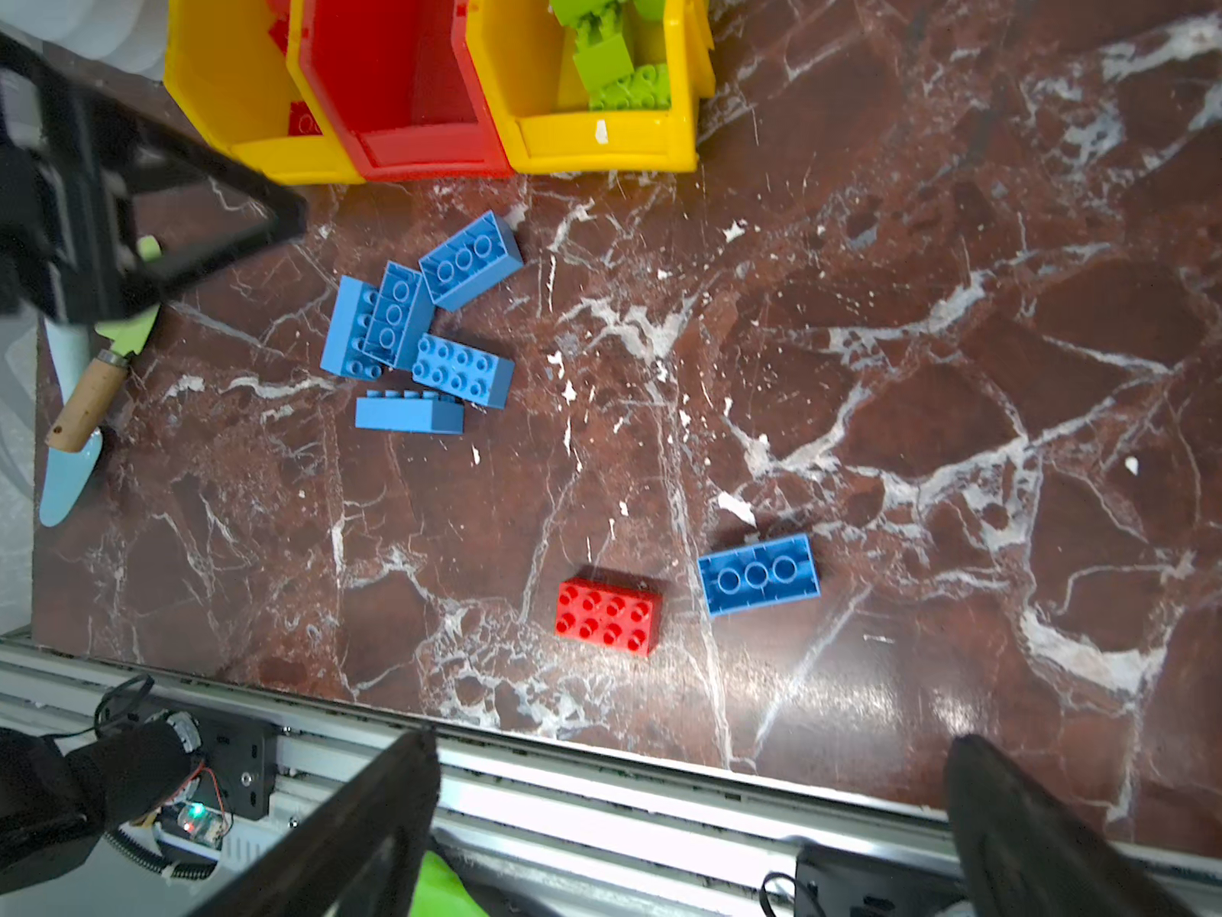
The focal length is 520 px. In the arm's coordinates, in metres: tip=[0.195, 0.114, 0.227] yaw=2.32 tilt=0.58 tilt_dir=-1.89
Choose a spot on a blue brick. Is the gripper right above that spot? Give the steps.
Blue brick: pixel (761, 575)
Going straight down, the gripper lands at: (787, 570)
Error right in the picture ~ -0.015 m
Error up in the picture ~ -0.004 m
Picture right, in the arm's axes = (cos(yaw), sin(yaw)) = (cos(2.32), sin(2.32)) = (-0.681, 0.732)
Picture up, in the arm's axes = (-sin(yaw), cos(yaw)) = (-0.732, -0.681)
Move = error right * picture right + error up * picture up = -0.015 * (-0.681, 0.732) + (-0.004) * (-0.732, -0.681) = (0.013, -0.008) m
New position = tip + move = (0.195, 0.114) + (0.013, -0.008) = (0.208, 0.106) m
Length of the move = sqrt(0.013**2 + (-0.008)**2) = 0.015 m
Lined up (within 0.02 m)? 0.015 < 0.02, so yes
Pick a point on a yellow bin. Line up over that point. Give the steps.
Yellow bin: pixel (557, 138)
Going straight down, the gripper lands at: (787, 570)
Error right in the picture ~ -0.129 m
Error up in the picture ~ 0.236 m
Picture right, in the arm's axes = (cos(yaw), sin(yaw)) = (cos(2.32), sin(2.32)) = (-0.681, 0.732)
Picture up, in the arm's axes = (-sin(yaw), cos(yaw)) = (-0.732, -0.681)
Move = error right * picture right + error up * picture up = -0.129 * (-0.681, 0.732) + 0.236 * (-0.732, -0.681) = (-0.085, -0.255) m
New position = tip + move = (0.195, 0.114) + (-0.085, -0.255) = (0.110, -0.141) m
Length of the move = sqrt((-0.085)**2 + (-0.255)**2) = 0.269 m
Lined up to begin with (within 0.02 m)? 0.269 >= 0.02, so no
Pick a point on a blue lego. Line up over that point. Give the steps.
Blue lego: pixel (470, 374)
Going straight down, the gripper lands at: (787, 570)
Error right in the picture ~ -0.207 m
Error up in the picture ~ 0.113 m
Picture right, in the arm's axes = (cos(yaw), sin(yaw)) = (cos(2.32), sin(2.32)) = (-0.681, 0.732)
Picture up, in the arm's axes = (-sin(yaw), cos(yaw)) = (-0.732, -0.681)
Move = error right * picture right + error up * picture up = -0.207 * (-0.681, 0.732) + 0.113 * (-0.732, -0.681) = (0.058, -0.228) m
New position = tip + move = (0.195, 0.114) + (0.058, -0.228) = (0.253, -0.114) m
Length of the move = sqrt(0.058**2 + (-0.228)**2) = 0.235 m
Lined up to begin with (within 0.02 m)? 0.235 >= 0.02, so no
